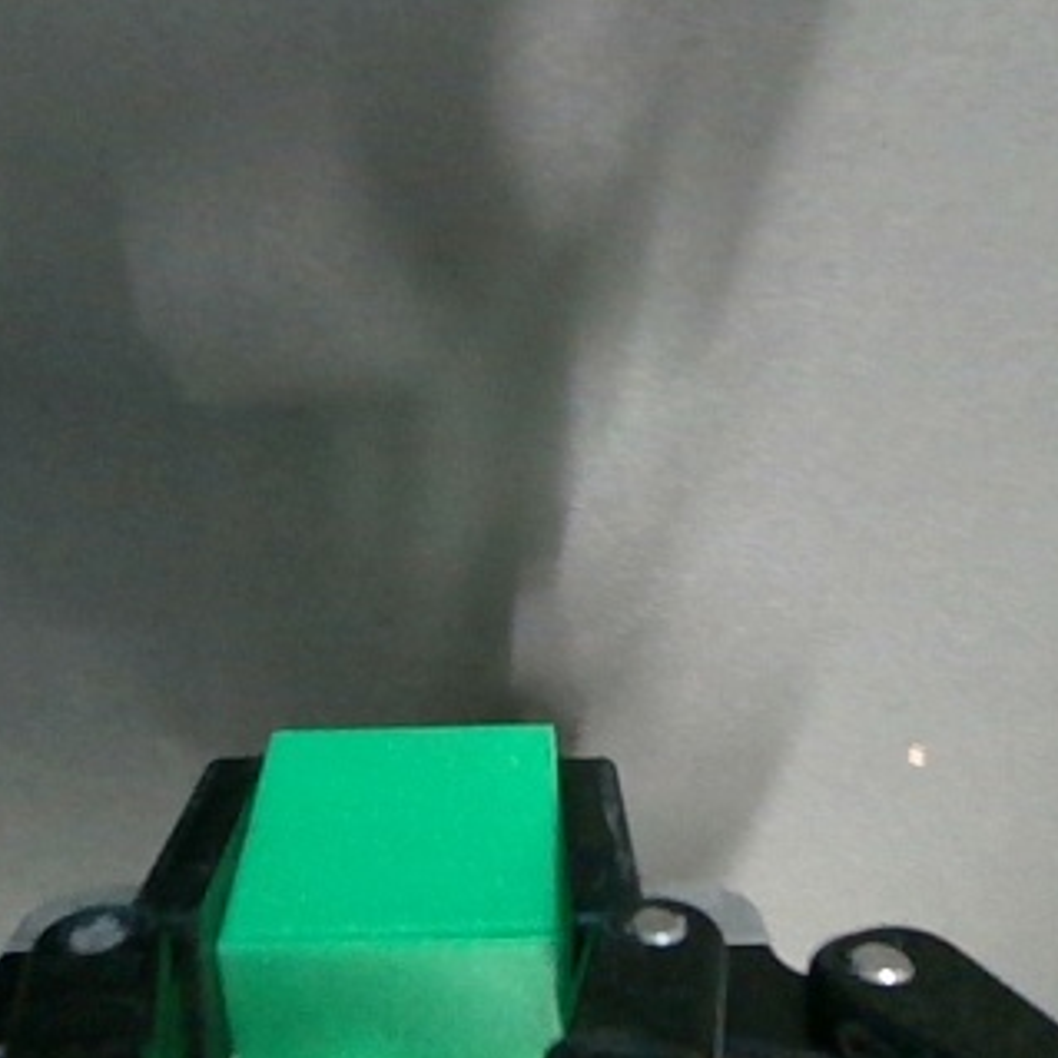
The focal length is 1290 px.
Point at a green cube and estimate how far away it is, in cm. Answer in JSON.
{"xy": [393, 936], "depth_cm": 12.0}
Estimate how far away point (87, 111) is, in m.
0.140
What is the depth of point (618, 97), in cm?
14.2
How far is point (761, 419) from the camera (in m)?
0.165
